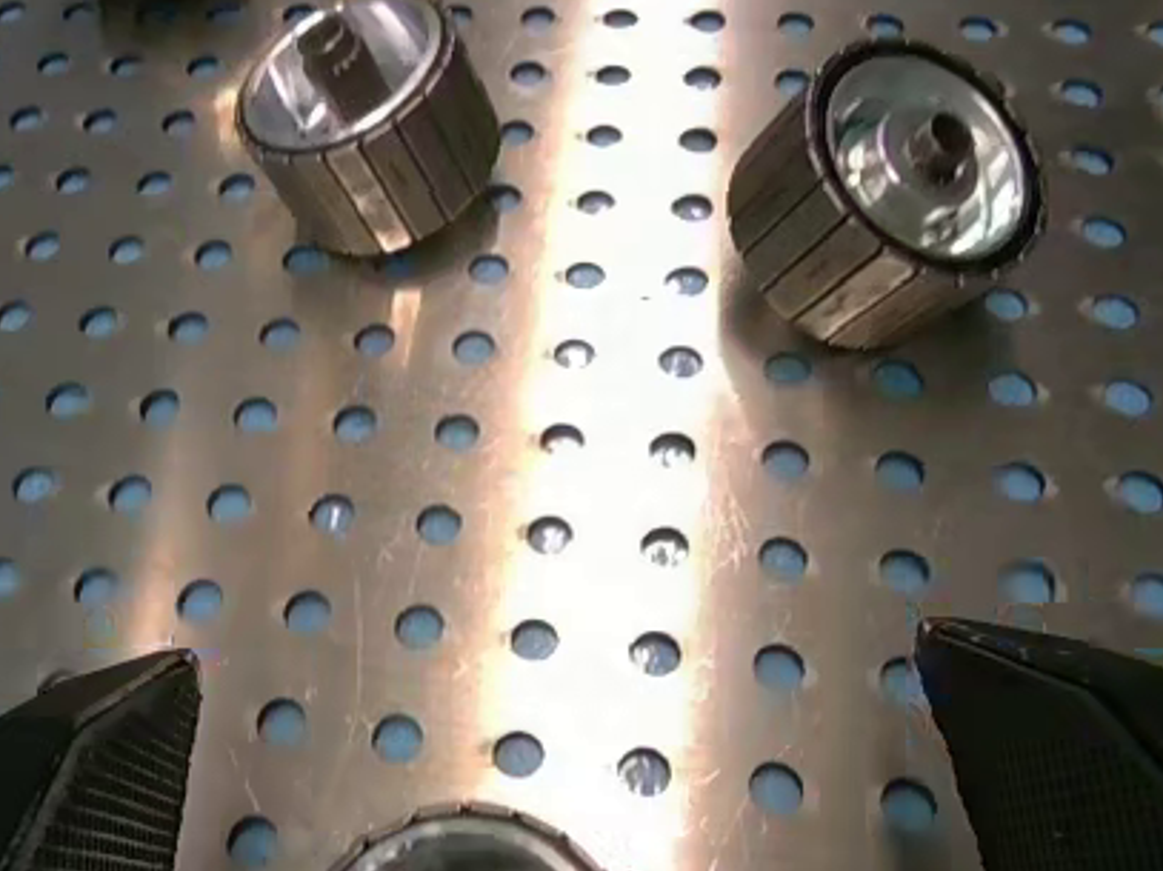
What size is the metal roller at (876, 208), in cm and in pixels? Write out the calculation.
Real size ~ 4.2 cm
Edge pixels: (777, 308), (995, 90)
Apparent size = sqrt((995 - 777)**2 + (308 - 90)**2) = 308 px
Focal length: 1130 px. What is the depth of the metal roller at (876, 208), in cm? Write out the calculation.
Depth = focal length * real size / apparent size = 1130 * 4.2 / 308 = 15.4 cm
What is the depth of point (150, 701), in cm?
9.3
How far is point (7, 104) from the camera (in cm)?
21.1
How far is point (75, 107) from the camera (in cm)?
20.6
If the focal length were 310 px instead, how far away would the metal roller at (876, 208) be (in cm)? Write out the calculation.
Depth = focal length * real size / apparent size = 310 * 4.2 / 308 = 4.2 cm
